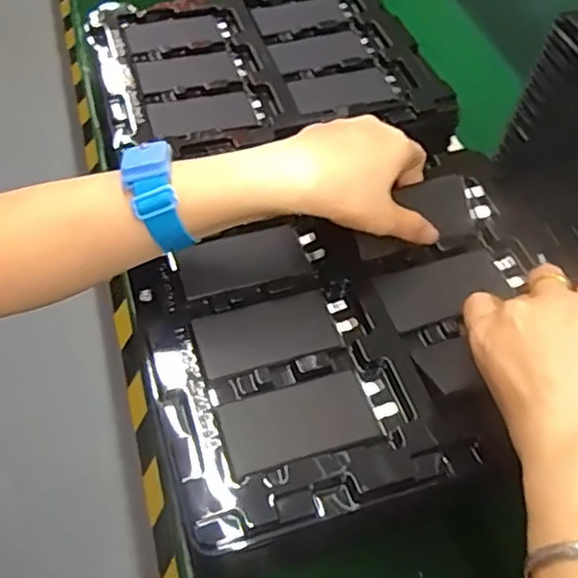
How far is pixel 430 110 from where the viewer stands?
0.527 metres

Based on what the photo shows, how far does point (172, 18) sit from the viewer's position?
597 millimetres

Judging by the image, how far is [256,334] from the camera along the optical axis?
0.404m

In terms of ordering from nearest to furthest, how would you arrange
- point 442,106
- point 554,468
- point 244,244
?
1. point 554,468
2. point 244,244
3. point 442,106

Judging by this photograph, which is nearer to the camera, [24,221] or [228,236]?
[24,221]

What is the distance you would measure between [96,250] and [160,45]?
28.4cm

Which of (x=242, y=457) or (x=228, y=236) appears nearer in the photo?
(x=242, y=457)

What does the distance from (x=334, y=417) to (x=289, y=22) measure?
0.391 m

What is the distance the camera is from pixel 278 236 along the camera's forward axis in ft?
1.487

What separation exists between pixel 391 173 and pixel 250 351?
0.437ft

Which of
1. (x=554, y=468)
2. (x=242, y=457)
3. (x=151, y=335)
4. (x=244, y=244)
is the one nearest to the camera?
(x=554, y=468)

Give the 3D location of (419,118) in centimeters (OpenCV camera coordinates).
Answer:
(10.4, -13.6, 52.9)

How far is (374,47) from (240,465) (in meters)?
0.400

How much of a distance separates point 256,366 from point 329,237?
111mm

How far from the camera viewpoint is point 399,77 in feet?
1.830

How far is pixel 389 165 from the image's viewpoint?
1.259ft

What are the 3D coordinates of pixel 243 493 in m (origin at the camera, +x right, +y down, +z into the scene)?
(-0.023, 0.103, 0.340)

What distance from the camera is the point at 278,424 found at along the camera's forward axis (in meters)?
0.369

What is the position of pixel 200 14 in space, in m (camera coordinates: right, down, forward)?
(-0.082, -0.256, 0.603)

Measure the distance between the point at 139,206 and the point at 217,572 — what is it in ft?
0.724

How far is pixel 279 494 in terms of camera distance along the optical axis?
0.343 meters

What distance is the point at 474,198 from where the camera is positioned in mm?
458

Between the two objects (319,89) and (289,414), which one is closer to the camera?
(289,414)
